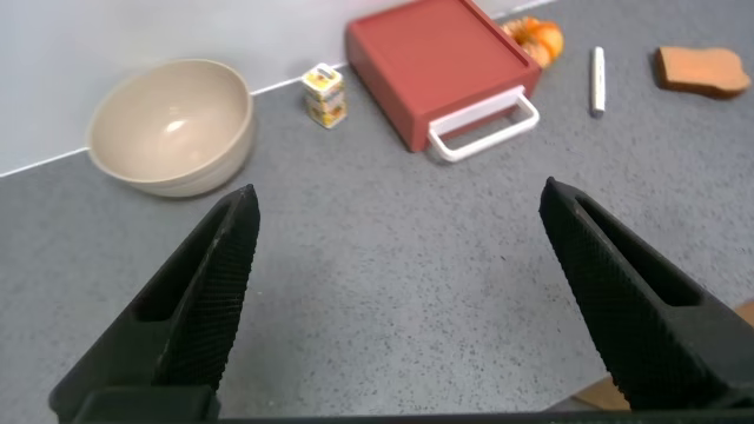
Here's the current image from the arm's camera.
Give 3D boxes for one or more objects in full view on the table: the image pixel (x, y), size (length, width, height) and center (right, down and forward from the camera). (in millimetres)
small juice carton: [324, 98]; [45, 44, 79]; [-73, -158, 541] mm
beige bowl: [182, 127]; [195, 194, 98]; [-254, -95, 498] mm

